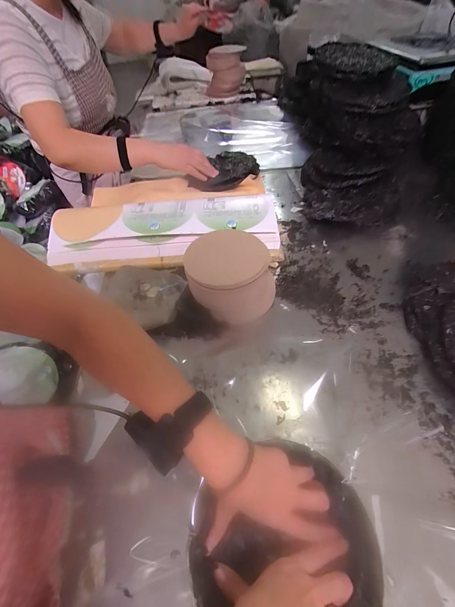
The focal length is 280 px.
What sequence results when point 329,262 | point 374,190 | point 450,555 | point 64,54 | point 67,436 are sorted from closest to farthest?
point 450,555, point 67,436, point 329,262, point 374,190, point 64,54

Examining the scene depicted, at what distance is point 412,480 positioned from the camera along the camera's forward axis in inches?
13.32

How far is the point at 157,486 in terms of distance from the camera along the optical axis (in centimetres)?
35.4

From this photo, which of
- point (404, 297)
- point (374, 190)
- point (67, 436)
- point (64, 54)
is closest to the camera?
point (67, 436)

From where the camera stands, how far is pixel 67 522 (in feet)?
1.026

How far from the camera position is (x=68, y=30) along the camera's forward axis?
0.762m

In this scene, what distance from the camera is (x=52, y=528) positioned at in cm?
29.4

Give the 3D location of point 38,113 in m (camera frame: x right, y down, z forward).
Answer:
(-0.447, -0.450, 0.668)

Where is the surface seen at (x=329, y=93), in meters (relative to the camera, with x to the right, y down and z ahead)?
(0.239, -0.489, 0.657)

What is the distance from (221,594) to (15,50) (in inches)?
40.87

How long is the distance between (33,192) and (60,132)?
18.31 inches

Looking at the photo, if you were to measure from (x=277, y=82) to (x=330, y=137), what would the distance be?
73.6 cm

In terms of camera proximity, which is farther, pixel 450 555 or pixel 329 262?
pixel 329 262

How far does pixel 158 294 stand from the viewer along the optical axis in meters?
0.514

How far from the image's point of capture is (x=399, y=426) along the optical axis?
376mm

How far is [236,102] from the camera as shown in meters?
1.161

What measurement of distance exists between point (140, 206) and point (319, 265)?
1.324 ft

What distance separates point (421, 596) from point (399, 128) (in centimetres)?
78.4

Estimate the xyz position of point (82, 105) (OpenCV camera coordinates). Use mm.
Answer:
(-418, -571, 815)

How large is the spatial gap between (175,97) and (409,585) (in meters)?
1.518

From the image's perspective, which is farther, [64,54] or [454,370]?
[64,54]

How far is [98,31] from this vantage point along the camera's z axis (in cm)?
86.5
